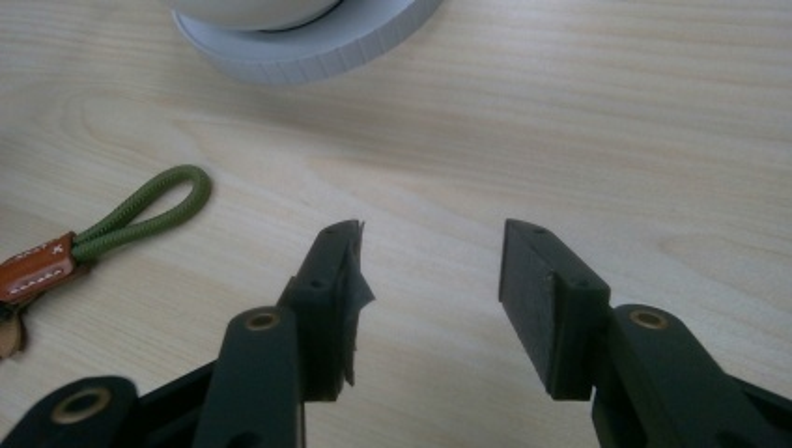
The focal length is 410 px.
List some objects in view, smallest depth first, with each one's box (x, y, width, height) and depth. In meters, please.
1. green cord leather keychain: [0, 166, 211, 192]; 0.176 m
2. grey round base: [174, 0, 267, 84]; 0.195 m

